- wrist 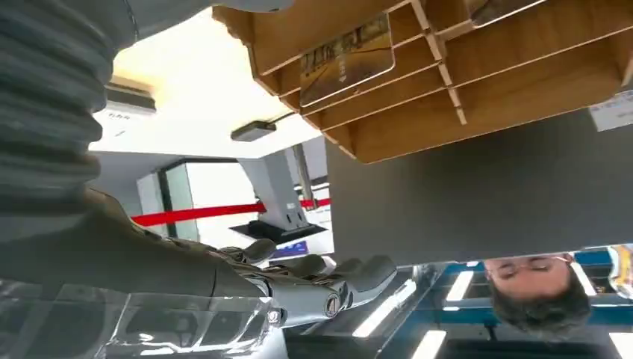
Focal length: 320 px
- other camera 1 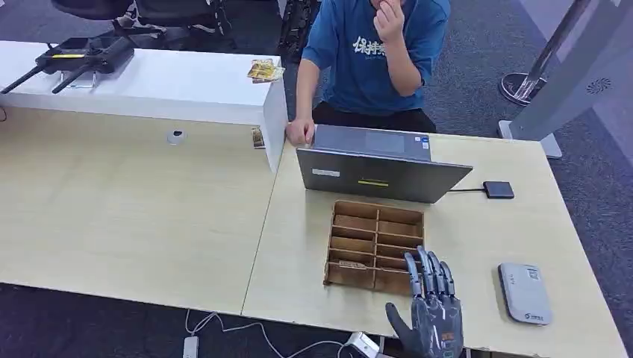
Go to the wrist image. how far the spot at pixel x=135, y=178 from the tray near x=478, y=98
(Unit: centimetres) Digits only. 411.5
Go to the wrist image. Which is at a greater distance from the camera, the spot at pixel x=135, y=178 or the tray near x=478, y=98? spot at pixel x=135, y=178
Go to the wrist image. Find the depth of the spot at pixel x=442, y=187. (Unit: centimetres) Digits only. 31.5
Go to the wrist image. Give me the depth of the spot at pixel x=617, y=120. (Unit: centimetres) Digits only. 25.3
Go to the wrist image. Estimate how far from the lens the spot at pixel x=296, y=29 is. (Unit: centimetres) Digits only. 17.7
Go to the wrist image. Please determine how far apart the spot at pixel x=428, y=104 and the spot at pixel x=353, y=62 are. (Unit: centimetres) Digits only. 12.4
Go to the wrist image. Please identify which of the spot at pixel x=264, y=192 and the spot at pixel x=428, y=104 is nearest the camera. spot at pixel x=428, y=104
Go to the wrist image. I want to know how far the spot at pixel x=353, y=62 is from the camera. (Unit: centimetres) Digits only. 15.3
